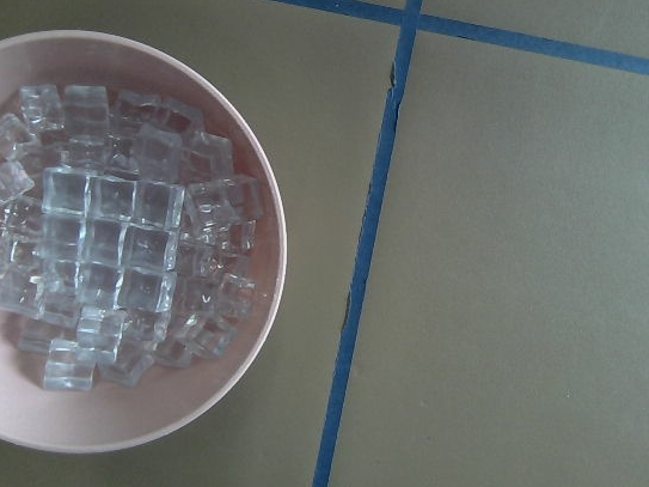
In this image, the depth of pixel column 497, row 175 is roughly 35 cm.
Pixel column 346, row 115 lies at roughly 35 cm from the camera.
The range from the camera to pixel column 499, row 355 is 37 cm.
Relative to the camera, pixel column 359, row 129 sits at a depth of 35 cm.
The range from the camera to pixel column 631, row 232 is 36 cm.
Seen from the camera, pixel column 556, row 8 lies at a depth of 34 cm.
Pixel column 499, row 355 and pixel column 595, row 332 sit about 7 cm from each other.
